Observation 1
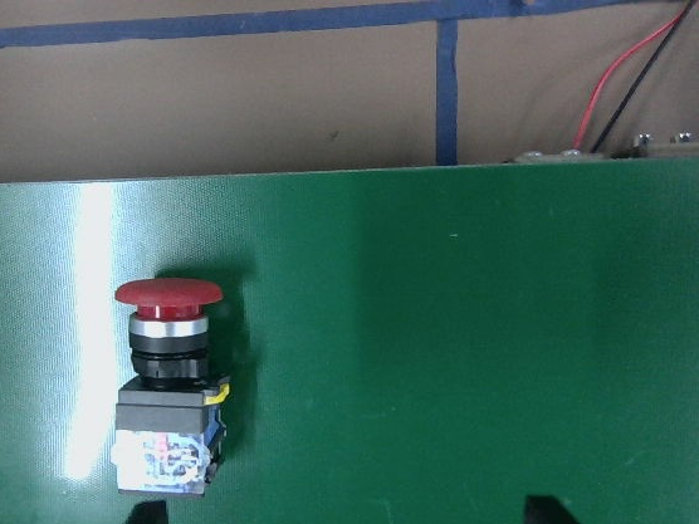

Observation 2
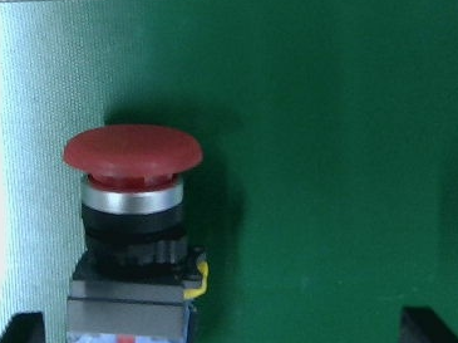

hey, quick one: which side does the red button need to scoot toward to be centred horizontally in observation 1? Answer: right
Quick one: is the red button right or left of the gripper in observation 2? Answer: left
